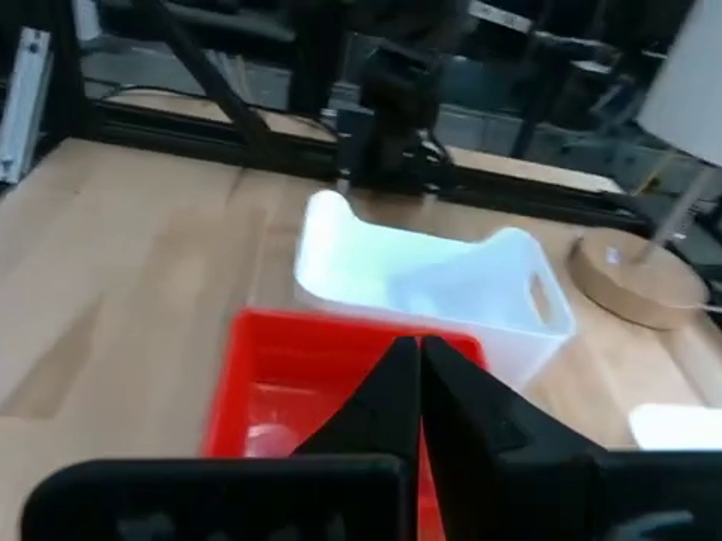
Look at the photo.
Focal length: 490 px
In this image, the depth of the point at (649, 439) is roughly 0.264m.
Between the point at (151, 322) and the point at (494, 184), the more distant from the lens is the point at (494, 184).
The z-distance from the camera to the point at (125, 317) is 0.361m.
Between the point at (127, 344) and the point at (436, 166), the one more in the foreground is the point at (127, 344).
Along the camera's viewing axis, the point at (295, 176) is 0.581m out.
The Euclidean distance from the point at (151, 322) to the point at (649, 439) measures 0.334m.
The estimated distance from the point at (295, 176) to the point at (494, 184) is 0.264m.
